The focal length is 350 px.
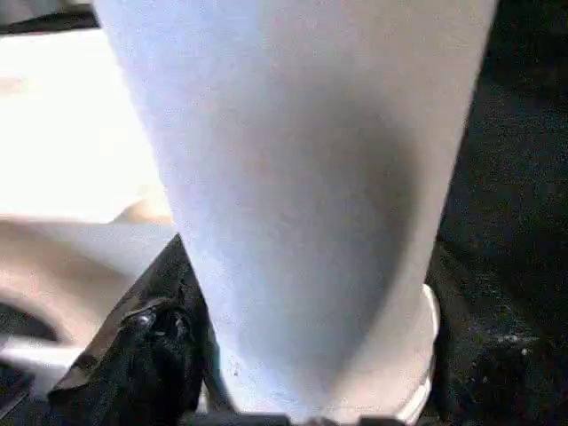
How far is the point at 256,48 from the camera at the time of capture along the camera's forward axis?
3.6 cm

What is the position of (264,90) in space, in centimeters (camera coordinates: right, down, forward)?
(-0.2, -1.4, 3.8)

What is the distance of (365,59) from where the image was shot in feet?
0.12

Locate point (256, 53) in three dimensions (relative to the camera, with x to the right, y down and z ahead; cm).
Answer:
(-0.3, -1.7, 3.6)

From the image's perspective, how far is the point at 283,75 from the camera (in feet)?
0.12

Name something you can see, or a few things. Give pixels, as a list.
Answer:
- leg [293,195]

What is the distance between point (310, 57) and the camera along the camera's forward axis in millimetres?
36

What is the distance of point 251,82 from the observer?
3.8cm

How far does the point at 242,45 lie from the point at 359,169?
0.02 meters

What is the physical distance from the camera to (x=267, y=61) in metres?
0.04

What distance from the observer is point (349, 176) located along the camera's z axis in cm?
4.4

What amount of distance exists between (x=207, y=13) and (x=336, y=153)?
20mm

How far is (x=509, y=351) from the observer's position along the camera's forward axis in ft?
0.20

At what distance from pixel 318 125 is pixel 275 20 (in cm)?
1.2
